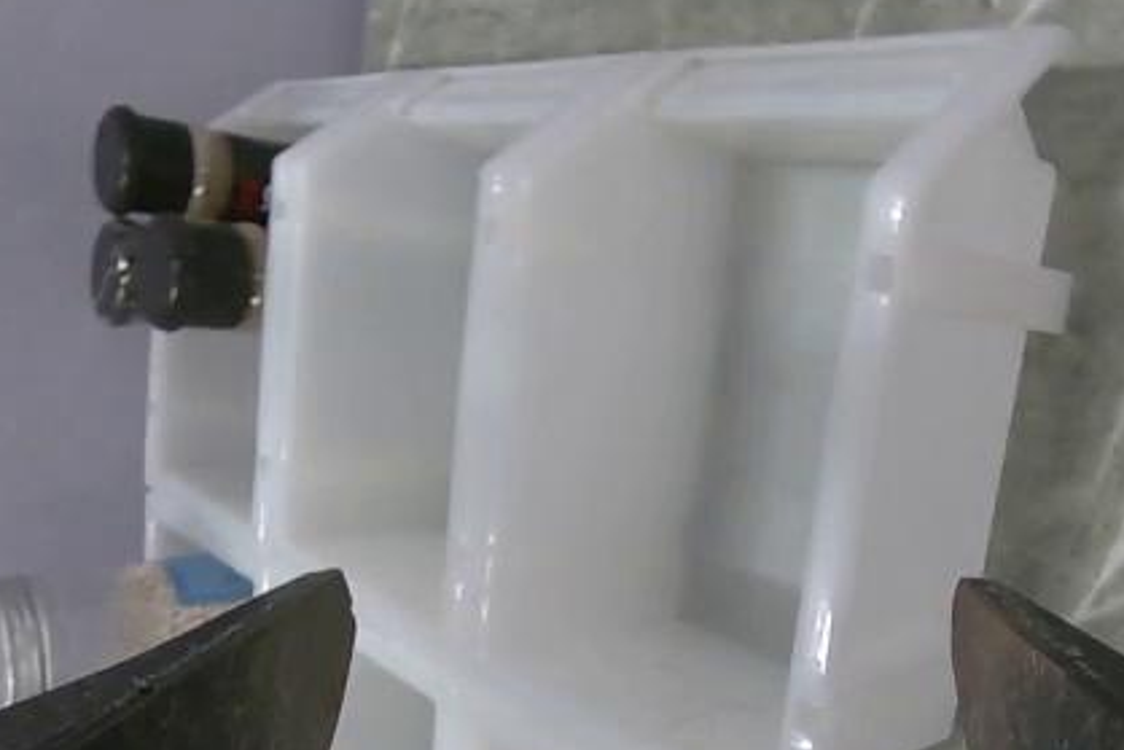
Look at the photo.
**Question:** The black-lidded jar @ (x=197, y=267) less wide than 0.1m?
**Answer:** Yes

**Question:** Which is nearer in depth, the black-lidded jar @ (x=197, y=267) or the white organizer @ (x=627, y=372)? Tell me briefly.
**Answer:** The white organizer sits closer.

